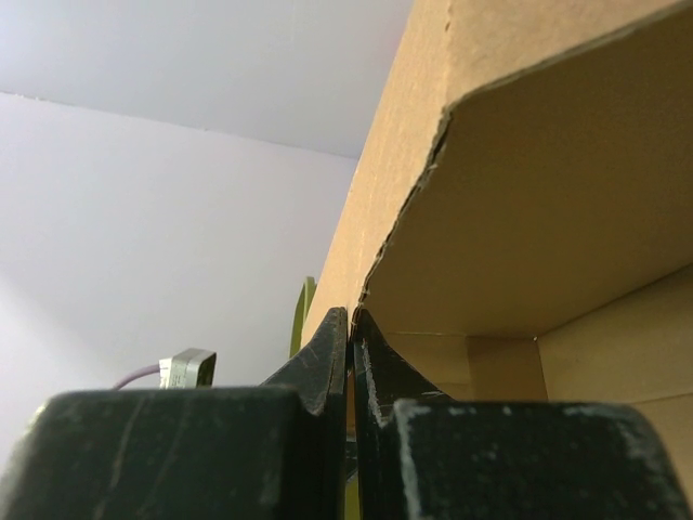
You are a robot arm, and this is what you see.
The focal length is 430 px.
Of the two, point (115, 102) and point (631, 251), which is closest to the camera? Answer in a sentence.
Answer:
Point (631, 251) is closest.
How far is point (39, 258) to point (48, 195), in millimetres? Tell me briefly.
Answer:
115 mm
What's the camera's distance to point (448, 376), in millimetres? Tell me briefly.
Answer:
Around 253 mm.
Please estimate how far point (561, 39) lies from point (314, 144). In millimetres, please. Answer in a sentence.
Answer:
It's about 814 mm.
what is distance between point (115, 102) and point (448, 376)
In millimetres, please. Tell me briefly.
Answer:
About 799 mm apart.
For this image, determine the depth of point (561, 39). In millimetres, please. Answer in a sentence.
Answer:
It's roughly 64 mm from the lens.
Tell me the distance from the viewpoint to point (48, 195). In millimetres, please. Answer in a sentence.
Answer:
It's 744 mm away.
Determine whether point (39, 258) is located at a distance greater than 2000 mm from the camera. True or false?
Answer:
false
